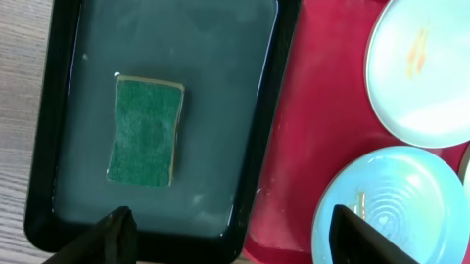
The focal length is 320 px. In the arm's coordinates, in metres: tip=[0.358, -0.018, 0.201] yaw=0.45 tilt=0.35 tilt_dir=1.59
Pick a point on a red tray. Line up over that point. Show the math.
Red tray: pixel (327, 128)
Going straight down, the gripper lands at: (198, 116)
Gap right in the picture ≈ 0.132 m
Gap up in the picture ≈ -0.015 m
Picture right, in the arm's axes = (cos(yaw), sin(yaw)) = (cos(0.45), sin(0.45)) = (0.900, 0.435)
Picture up, in the arm's axes = (-sin(yaw), cos(yaw)) = (-0.435, 0.900)
Move = gap right * picture right + gap up * picture up = 0.132 * (0.900, 0.435) + (-0.015) * (-0.435, 0.900) = (0.125, 0.044) m
Target = tip + move = (0.358, -0.018) + (0.125, 0.044) = (0.483, 0.026) m
Length of the move = sqrt(0.125^2 + 0.044^2) = 0.133 m
Lined up before moving (within 0.02 m)? 0.133 >= 0.02, so no
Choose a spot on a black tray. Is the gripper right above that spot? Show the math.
Black tray: pixel (172, 248)
Going straight down, the gripper lands at: (198, 116)
Gap right in the picture ≈ -0.025 m
Gap up in the picture ≈ -0.131 m
Picture right, in the arm's axes = (cos(yaw), sin(yaw)) = (cos(0.45), sin(0.45)) = (0.900, 0.435)
Picture up, in the arm's axes = (-sin(yaw), cos(yaw)) = (-0.435, 0.900)
Move = gap right * picture right + gap up * picture up = -0.025 * (0.900, 0.435) + (-0.131) * (-0.435, 0.900) = (0.034, -0.129) m
Target = tip + move = (0.358, -0.018) + (0.034, -0.129) = (0.392, -0.147) m
Length of the move = sqrt(0.034^2 + (-0.129)^2) = 0.133 m
Lined up (within 0.02 m)? 0.133 >= 0.02, so no
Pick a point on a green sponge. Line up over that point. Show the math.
Green sponge: pixel (149, 99)
Going straight down, the gripper lands at: (198, 116)
Gap right in the picture ≈ -0.042 m
Gap up in the picture ≈ 0.019 m
Picture right, in the arm's axes = (cos(yaw), sin(yaw)) = (cos(0.45), sin(0.45)) = (0.900, 0.435)
Picture up, in the arm's axes = (-sin(yaw), cos(yaw)) = (-0.435, 0.900)
Move = gap right * picture right + gap up * picture up = -0.042 * (0.900, 0.435) + 0.019 * (-0.435, 0.900) = (-0.046, -0.001) m
Target = tip + move = (0.358, -0.018) + (-0.046, -0.001) = (0.312, -0.019) m
Length of the move = sqrt((-0.046)^2 + (-0.001)^2) = 0.046 m
Lined up before moving (within 0.02 m)? 0.046 >= 0.02, so no
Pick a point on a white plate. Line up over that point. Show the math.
White plate: pixel (455, 43)
Going straight down, the gripper lands at: (198, 116)
Gap right in the picture ≈ 0.261 m
Gap up in the picture ≈ 0.074 m
Picture right, in the arm's axes = (cos(yaw), sin(yaw)) = (cos(0.45), sin(0.45)) = (0.900, 0.435)
Picture up, in the arm's axes = (-sin(yaw), cos(yaw)) = (-0.435, 0.900)
Move = gap right * picture right + gap up * picture up = 0.261 * (0.900, 0.435) + 0.074 * (-0.435, 0.900) = (0.203, 0.180) m
Target = tip + move = (0.358, -0.018) + (0.203, 0.180) = (0.561, 0.162) m
Length of the move = sqrt(0.203^2 + 0.180^2) = 0.271 m
Lined up before moving (within 0.02 m)? 0.271 >= 0.02, so no
